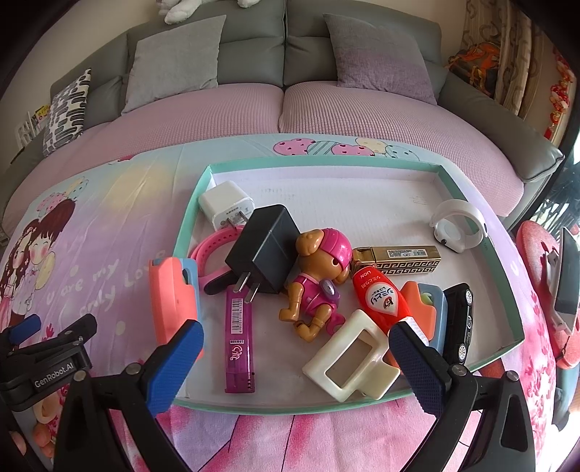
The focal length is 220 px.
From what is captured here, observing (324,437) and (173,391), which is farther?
(324,437)

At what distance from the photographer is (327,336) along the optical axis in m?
0.150

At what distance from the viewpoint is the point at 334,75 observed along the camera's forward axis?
0.624 meters

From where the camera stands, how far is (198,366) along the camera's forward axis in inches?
5.45

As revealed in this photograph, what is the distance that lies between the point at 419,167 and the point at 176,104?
0.659m

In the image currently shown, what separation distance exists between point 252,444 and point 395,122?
572mm

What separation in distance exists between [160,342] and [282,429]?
97 mm

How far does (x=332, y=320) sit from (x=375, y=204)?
141 mm

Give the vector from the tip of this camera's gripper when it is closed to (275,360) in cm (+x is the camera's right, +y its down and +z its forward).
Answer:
(-1.4, 3.5, 1.3)

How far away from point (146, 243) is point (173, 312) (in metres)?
0.129

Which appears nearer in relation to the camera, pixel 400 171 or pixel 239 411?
pixel 239 411

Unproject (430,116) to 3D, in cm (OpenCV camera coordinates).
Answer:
(39.4, -40.3, 46.0)

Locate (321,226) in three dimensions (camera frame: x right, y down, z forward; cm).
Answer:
(2.5, -2.8, 20.6)

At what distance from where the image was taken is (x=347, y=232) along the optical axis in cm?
20.2

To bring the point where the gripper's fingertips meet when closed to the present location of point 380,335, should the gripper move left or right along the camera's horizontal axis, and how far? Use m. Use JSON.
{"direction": "right", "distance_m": 0.052}

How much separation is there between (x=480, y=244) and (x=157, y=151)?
494mm

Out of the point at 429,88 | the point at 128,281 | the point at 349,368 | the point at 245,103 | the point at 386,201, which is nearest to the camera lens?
the point at 349,368

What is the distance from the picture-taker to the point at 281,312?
5.36 inches

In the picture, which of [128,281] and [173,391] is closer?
[173,391]

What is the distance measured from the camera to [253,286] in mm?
147

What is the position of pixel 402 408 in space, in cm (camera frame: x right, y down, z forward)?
(7.7, 10.7, 11.7)

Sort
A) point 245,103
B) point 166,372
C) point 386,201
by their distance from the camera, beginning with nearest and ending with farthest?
point 166,372, point 386,201, point 245,103

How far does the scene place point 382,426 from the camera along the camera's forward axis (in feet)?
0.365

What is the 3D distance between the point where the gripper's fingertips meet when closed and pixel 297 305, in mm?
11

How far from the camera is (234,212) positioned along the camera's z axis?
18.9 cm

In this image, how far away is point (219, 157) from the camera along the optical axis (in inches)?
11.19

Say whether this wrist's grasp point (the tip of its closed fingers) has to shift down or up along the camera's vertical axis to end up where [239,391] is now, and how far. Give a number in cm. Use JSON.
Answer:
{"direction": "down", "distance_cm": 5.3}
